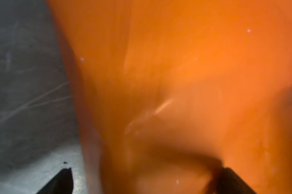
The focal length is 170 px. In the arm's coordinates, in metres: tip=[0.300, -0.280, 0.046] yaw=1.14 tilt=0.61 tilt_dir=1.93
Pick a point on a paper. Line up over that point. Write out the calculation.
Paper: at (177, 45)
Going straight down, the gripper lands at: (146, 179)
Gap right in the picture ≈ -0.001 m
Gap up in the picture ≈ 0.064 m
Picture right, in the arm's axes = (cos(yaw), sin(yaw)) = (cos(1.14), sin(1.14)) = (0.418, 0.909)
Picture up, in the arm's axes = (-sin(yaw), cos(yaw)) = (-0.909, 0.418)
Move = gap right * picture right + gap up * picture up = -0.001 * (0.418, 0.909) + 0.064 * (-0.909, 0.418) = (-0.059, 0.026) m
Goal = tip + move = (0.300, -0.280) + (-0.059, 0.026) = (0.241, -0.254) m
Length of the move = sqrt((-0.059)^2 + 0.026^2) = 0.064 m
Already lined up (within 0.02 m)? 0.064 >= 0.02, so no
